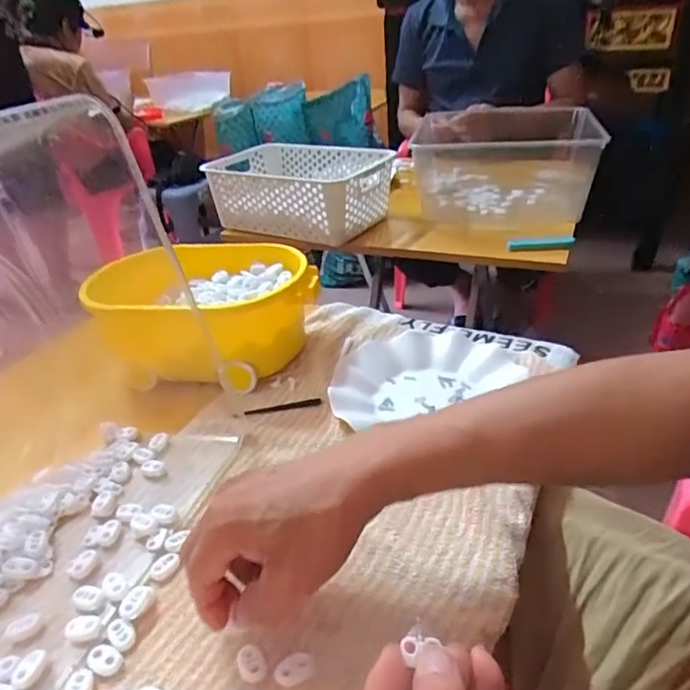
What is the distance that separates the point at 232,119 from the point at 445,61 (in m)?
0.666

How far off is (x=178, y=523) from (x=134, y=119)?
1975 millimetres

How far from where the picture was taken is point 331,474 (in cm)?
31.4

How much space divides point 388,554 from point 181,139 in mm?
2174

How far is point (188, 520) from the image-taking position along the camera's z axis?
1.413ft

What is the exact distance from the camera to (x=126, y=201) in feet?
7.473

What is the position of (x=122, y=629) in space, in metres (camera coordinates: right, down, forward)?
(-0.141, 0.180, 0.351)

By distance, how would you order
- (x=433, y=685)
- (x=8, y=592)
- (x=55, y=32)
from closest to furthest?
(x=433, y=685), (x=8, y=592), (x=55, y=32)

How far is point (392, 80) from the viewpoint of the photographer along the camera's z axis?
1.560 metres

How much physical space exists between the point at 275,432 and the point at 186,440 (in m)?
0.079

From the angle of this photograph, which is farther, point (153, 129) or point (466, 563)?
point (153, 129)

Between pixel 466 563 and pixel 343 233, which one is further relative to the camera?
pixel 343 233

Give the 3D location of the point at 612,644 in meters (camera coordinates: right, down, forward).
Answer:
(0.188, 0.210, 0.388)

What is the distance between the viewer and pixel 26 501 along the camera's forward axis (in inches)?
17.52

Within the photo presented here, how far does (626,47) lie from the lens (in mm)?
1606

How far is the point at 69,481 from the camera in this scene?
0.464 metres

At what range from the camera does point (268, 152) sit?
1076 millimetres

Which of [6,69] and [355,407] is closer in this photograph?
[355,407]

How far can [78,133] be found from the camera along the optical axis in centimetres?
188.8

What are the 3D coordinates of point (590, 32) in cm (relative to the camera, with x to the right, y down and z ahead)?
(81.4, -103.5, 183.9)

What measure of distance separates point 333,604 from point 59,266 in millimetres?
1791

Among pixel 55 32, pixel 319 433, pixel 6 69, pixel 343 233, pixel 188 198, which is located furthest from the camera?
pixel 188 198

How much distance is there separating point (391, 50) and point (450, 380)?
120.3 centimetres
